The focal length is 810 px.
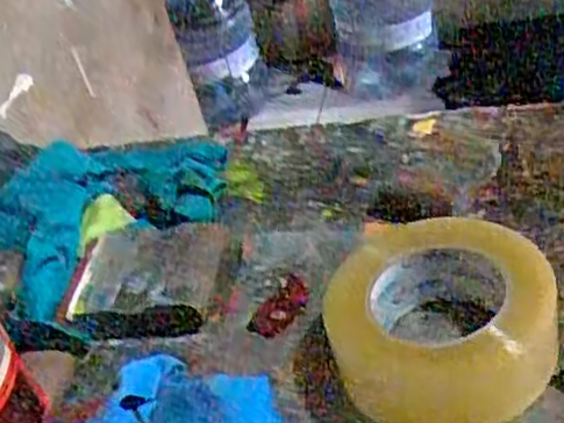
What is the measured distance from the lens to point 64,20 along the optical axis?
94.2 cm

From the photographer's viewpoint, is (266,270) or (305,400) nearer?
(305,400)

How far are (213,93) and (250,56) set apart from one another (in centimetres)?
12.3

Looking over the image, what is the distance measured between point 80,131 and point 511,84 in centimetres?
106.1

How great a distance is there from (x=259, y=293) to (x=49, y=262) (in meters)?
0.153

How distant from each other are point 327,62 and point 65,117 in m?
1.110

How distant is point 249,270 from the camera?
22.57 inches

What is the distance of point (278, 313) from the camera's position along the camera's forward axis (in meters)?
0.532

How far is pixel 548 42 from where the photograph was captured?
1423 millimetres

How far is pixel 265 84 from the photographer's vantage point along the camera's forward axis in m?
1.993

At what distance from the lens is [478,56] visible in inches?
69.75

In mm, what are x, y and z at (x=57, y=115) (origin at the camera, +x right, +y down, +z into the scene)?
(-243, -104, 924)

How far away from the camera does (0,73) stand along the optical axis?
2.830 ft

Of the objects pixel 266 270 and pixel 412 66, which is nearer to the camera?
pixel 266 270

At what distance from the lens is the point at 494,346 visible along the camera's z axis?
45.3cm

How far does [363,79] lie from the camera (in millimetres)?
1996

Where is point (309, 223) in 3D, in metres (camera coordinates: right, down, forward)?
(0.021, 0.009, 0.603)

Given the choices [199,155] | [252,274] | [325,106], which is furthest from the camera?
[325,106]

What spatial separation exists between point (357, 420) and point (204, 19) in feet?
4.681

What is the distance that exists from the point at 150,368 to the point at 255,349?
65 mm

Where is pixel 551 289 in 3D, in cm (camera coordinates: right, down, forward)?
(15.2, 4.4, 44.7)

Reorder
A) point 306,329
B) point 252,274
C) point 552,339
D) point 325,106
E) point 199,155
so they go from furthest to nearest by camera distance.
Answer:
point 325,106 → point 199,155 → point 252,274 → point 306,329 → point 552,339

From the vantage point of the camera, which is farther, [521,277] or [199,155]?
[199,155]
